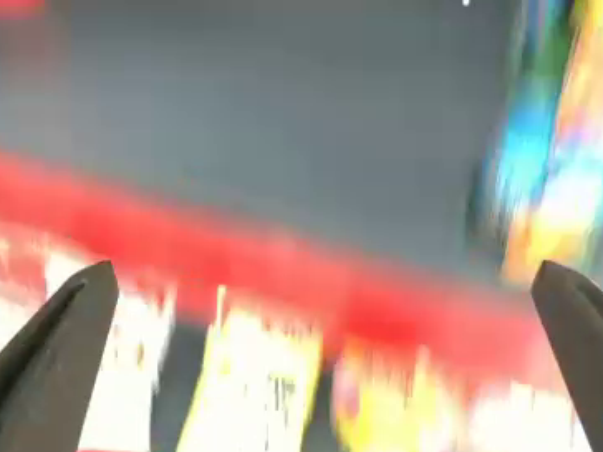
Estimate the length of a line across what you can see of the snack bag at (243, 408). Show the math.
Actual size ≈ 13.2 cm
Opposite edges: (195, 395), (306, 425)
Size in the image = √((306 - 195)² + (425 - 395)²) = 115 px
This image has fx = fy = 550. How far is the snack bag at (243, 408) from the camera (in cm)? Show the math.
Depth = focal length · actual size / size in the image = 550 · 13.2 / 115 = 63.1 cm
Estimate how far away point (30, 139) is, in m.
0.272
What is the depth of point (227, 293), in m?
0.261
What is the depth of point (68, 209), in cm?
26.3
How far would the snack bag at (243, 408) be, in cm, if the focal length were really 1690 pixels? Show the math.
Depth = focal length · actual size / size in the image = 1690 · 13.2 / 115 = 194.0 cm
